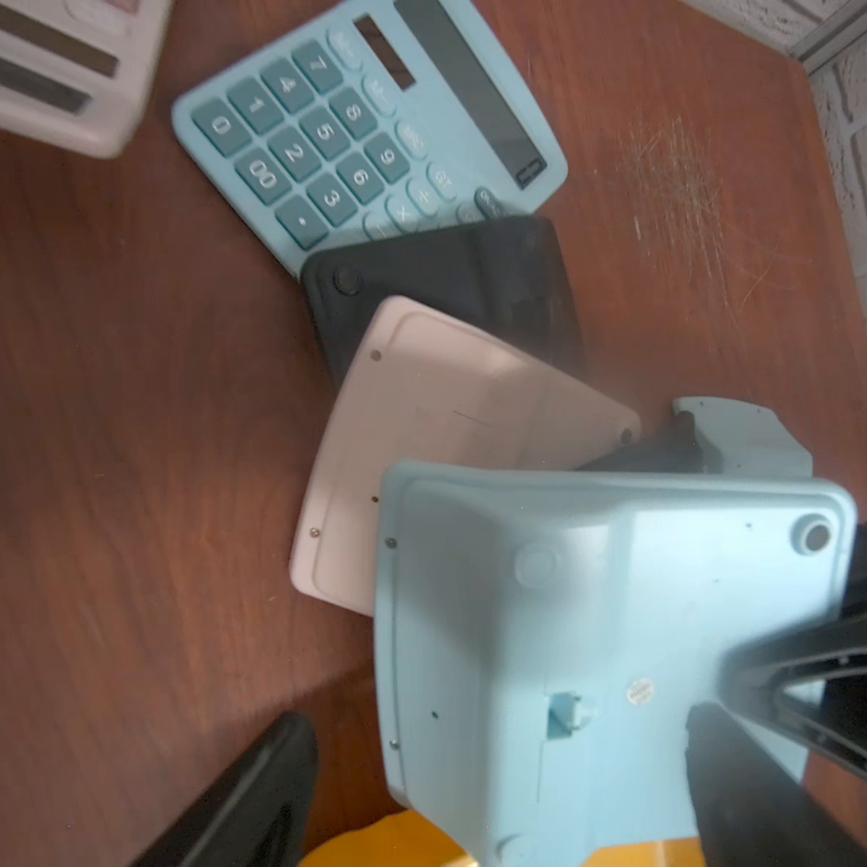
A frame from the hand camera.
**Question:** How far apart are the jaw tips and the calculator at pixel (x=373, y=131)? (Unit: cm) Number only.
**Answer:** 22.8

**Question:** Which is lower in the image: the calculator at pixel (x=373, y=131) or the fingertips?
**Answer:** the fingertips

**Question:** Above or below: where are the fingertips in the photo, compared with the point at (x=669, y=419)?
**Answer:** below

